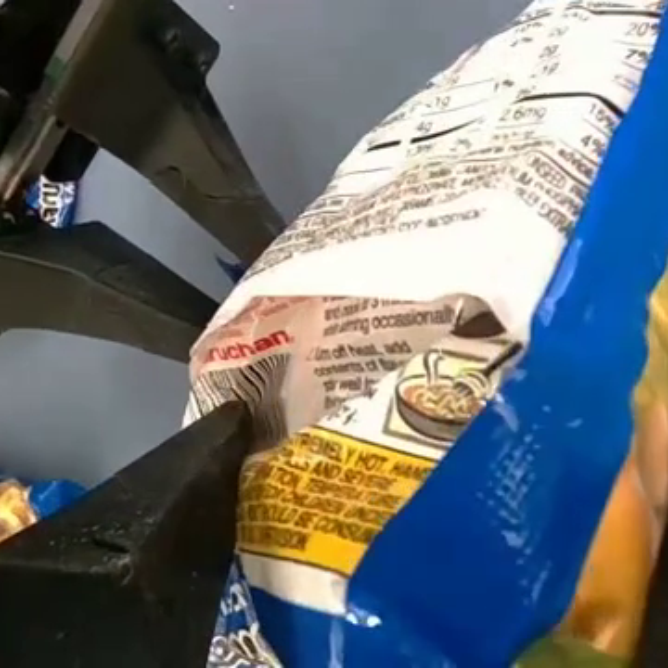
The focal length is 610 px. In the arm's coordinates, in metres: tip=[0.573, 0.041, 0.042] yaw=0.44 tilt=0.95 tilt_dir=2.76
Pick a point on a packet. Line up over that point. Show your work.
Packet: pixel (455, 325)
Where the gripper would land: (391, 433)
Offset right in the picture: about 0.027 m
Offset up in the picture: about 0.010 m
Picture right, in the arm's axes = (cos(yaw), sin(yaw)) = (cos(0.44), sin(0.44)) = (0.905, 0.426)
Picture up, in the arm's axes = (-sin(yaw), cos(yaw)) = (-0.426, 0.905)
Move = offset right * picture right + offset up * picture up = 0.027 * (0.905, 0.426) + 0.010 * (-0.426, 0.905) = (0.020, 0.021) m
Goal = tip + move = (0.573, 0.041) + (0.020, 0.021) = (0.593, 0.062) m
Distance to move = sqrt(0.020^2 + 0.021^2) = 0.029 m
Already lined up (within 0.02 m)? 0.029 >= 0.02, so no
